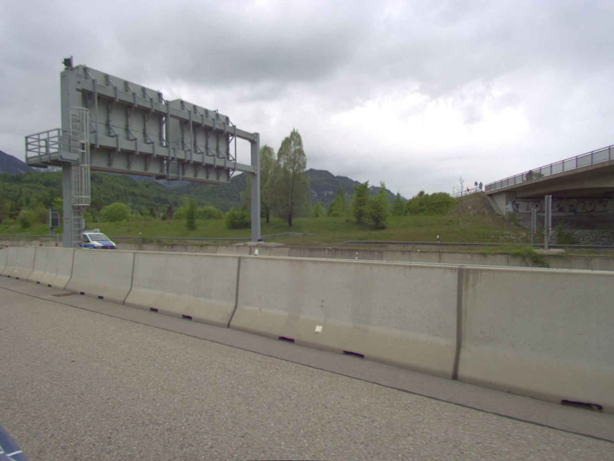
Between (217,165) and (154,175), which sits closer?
(154,175)

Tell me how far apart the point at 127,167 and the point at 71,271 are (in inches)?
458

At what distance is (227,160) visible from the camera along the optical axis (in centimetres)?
2823

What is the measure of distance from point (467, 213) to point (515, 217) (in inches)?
290

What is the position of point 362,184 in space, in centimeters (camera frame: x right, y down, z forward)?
(850, -691, 5926)

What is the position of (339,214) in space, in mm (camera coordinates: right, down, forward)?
(6149, -3018, 72750)

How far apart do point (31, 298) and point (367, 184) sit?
53.9 metres

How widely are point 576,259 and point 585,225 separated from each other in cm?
3710

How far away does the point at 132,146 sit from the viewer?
20217 mm

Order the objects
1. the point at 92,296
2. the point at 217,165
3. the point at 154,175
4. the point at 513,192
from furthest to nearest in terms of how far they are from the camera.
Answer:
the point at 513,192 → the point at 217,165 → the point at 154,175 → the point at 92,296

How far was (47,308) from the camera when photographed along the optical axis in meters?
7.81

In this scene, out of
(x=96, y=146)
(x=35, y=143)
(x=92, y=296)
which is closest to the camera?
(x=92, y=296)

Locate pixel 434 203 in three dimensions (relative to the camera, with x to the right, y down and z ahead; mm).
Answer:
(21011, -4325, 64590)

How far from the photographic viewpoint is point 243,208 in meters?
67.5

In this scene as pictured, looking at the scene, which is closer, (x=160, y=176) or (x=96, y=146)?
(x=96, y=146)

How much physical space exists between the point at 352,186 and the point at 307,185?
23.9ft

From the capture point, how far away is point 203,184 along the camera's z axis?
27698 mm

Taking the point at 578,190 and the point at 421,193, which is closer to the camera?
the point at 578,190

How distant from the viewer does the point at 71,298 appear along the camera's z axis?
30.4ft

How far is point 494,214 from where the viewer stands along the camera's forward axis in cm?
6031

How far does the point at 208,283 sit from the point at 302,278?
212 centimetres

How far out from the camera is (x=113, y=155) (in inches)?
788

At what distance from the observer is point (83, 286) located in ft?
31.8
